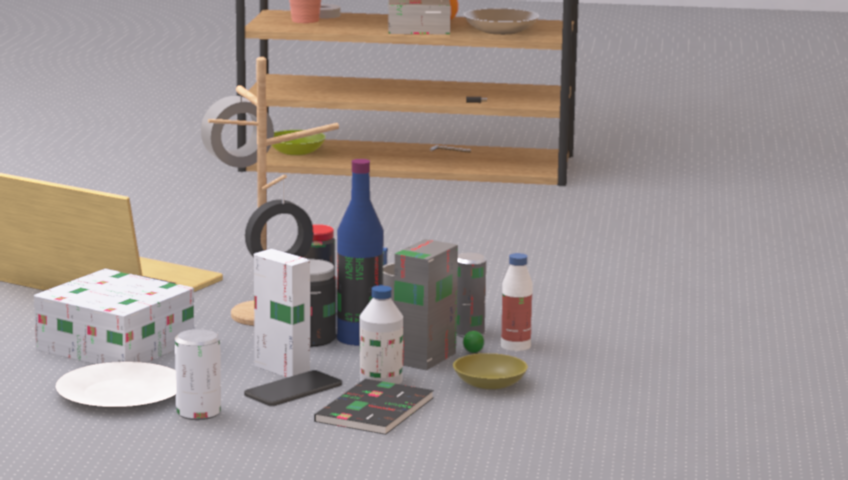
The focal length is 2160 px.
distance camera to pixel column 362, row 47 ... 5.92 meters
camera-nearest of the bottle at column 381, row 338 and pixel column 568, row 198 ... The bottle at column 381, row 338
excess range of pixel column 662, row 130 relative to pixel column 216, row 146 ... 1.38 meters
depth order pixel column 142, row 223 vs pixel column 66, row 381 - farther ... Pixel column 142, row 223
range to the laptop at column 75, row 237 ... 3.68 meters
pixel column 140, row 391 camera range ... 3.30 meters
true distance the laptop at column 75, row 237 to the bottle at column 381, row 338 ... 0.66 meters
